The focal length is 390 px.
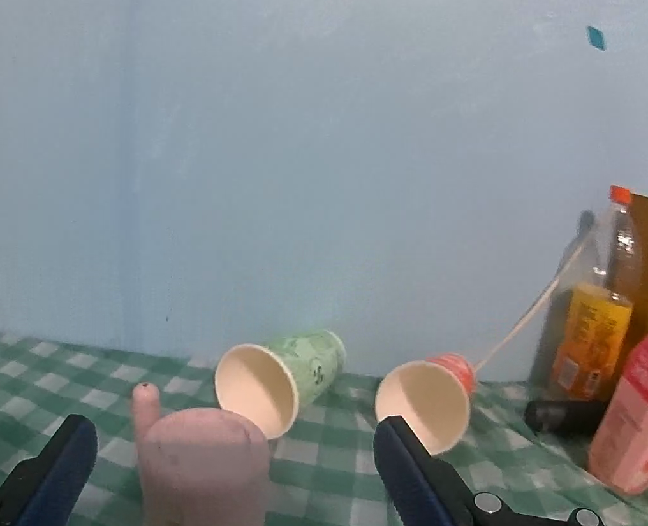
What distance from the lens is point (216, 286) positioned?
0.418 metres

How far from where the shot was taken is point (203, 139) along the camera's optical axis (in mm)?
382

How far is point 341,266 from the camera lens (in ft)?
1.377

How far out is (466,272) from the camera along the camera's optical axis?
1.398 ft

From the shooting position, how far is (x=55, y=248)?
15.65 inches

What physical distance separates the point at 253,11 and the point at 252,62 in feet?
0.203

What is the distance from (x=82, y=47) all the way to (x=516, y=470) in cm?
62.7

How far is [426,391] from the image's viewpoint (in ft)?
1.138

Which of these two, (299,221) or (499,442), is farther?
(299,221)

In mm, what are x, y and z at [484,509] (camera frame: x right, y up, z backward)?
(38, -50, -68)

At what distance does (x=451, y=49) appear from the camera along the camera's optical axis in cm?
36.9

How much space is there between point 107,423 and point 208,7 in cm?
43.7

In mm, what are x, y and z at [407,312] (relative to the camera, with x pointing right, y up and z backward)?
(94, -53, -434)

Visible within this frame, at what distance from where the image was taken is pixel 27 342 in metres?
0.399

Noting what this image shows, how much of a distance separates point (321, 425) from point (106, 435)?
0.197 metres

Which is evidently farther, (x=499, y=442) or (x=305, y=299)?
(x=305, y=299)

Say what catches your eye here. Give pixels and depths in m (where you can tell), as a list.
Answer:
- green paper cup [279,379]
- red paper cup [432,407]: 0.354 m
